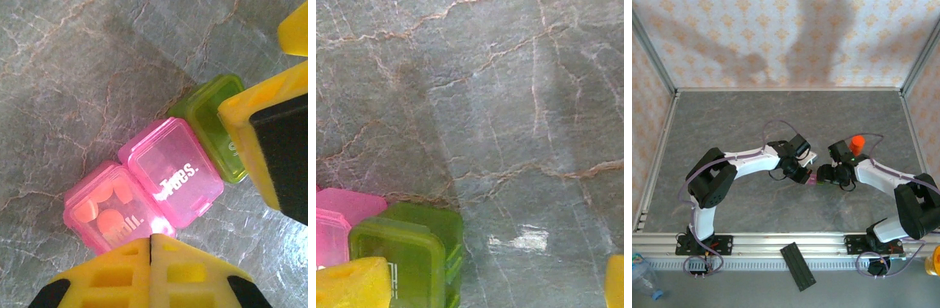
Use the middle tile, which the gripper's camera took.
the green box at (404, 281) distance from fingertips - 2.6 centimeters
